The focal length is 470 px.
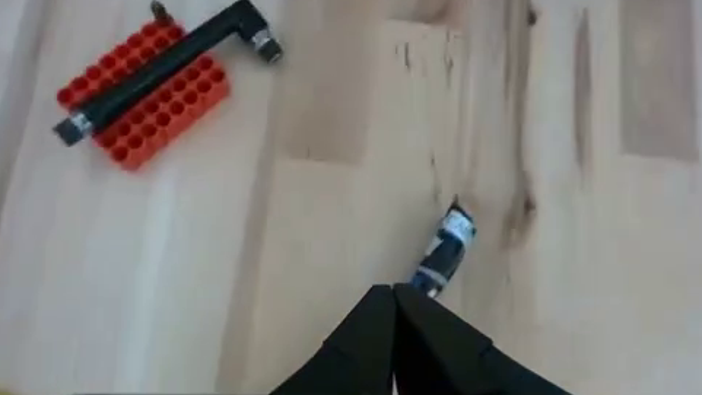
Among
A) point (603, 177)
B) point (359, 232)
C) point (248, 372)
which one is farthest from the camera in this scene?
point (603, 177)

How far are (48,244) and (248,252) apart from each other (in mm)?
89

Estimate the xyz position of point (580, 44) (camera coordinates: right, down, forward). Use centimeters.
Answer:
(12.3, -8.2, 26.1)

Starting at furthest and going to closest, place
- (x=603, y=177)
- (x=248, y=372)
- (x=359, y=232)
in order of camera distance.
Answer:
(x=603, y=177), (x=359, y=232), (x=248, y=372)

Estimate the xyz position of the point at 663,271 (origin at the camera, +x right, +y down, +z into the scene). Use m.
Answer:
(0.155, 0.037, 0.234)

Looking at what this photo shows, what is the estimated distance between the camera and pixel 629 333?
0.739 ft

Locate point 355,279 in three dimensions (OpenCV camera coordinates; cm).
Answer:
(0.2, 3.8, 21.8)

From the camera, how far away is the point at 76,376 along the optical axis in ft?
0.639

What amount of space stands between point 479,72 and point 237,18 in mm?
124

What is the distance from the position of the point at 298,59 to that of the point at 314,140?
4.4 cm

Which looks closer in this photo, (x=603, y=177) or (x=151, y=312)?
(x=151, y=312)

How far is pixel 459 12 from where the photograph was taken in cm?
25.8

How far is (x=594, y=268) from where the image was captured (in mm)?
231

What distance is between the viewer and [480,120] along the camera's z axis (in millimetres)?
244

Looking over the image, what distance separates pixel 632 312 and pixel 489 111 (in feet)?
0.398

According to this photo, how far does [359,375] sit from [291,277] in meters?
0.156

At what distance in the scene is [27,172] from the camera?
8.41 inches

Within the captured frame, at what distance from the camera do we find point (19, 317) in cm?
19.8

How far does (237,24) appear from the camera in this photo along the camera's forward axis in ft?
0.745

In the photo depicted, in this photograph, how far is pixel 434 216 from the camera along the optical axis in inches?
9.02

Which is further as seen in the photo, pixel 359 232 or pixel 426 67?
pixel 426 67

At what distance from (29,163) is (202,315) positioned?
107 mm

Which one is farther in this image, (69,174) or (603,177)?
(603,177)
